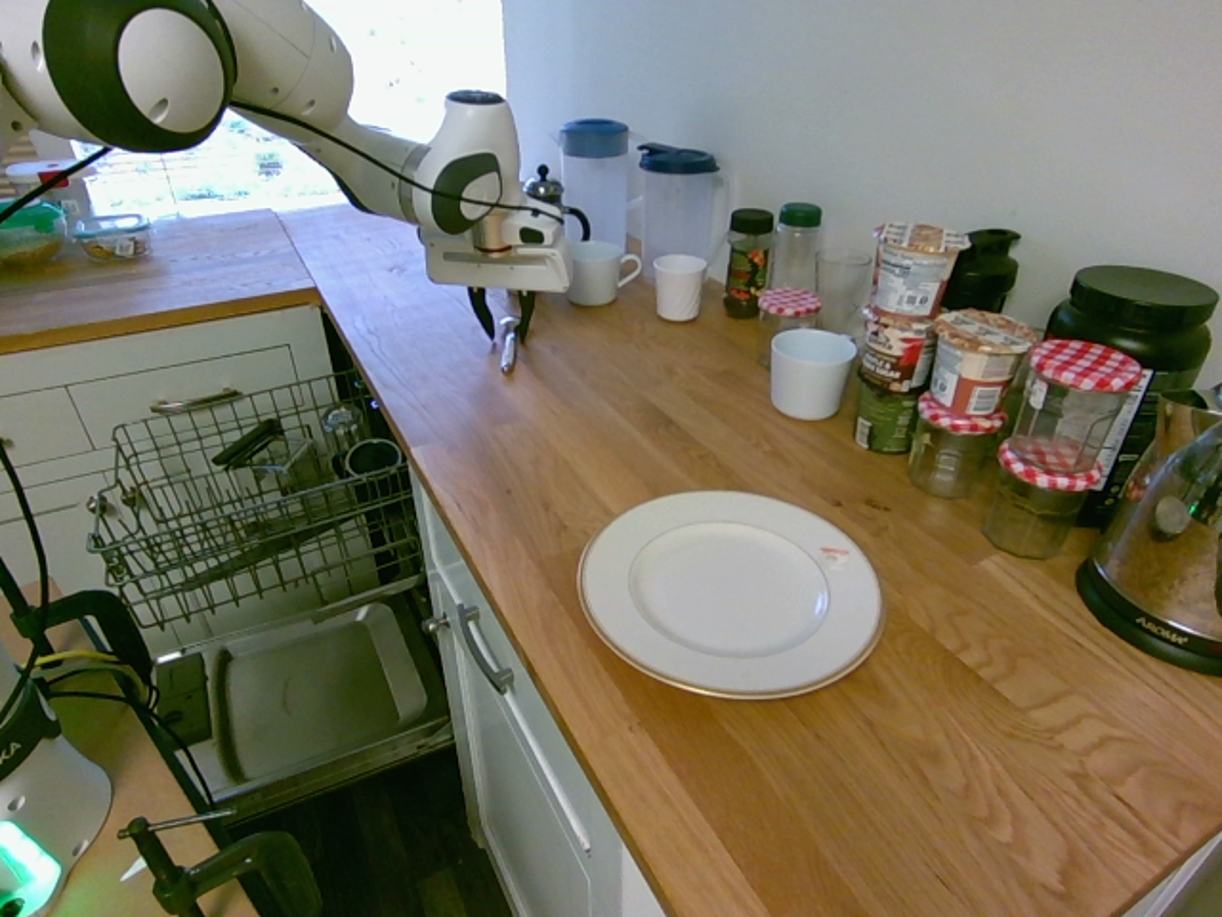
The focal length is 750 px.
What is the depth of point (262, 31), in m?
0.560
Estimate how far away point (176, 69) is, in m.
0.458
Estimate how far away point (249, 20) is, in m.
0.549
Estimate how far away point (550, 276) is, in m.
0.995
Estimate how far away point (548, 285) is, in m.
1.007
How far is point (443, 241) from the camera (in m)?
0.982
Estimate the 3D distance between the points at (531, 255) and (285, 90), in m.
0.409
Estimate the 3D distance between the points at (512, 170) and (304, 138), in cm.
29.1
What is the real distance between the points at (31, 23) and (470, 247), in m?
0.567
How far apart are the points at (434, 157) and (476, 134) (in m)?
0.059
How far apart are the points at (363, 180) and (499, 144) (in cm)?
15.9
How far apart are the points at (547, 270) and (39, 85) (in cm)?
59.6
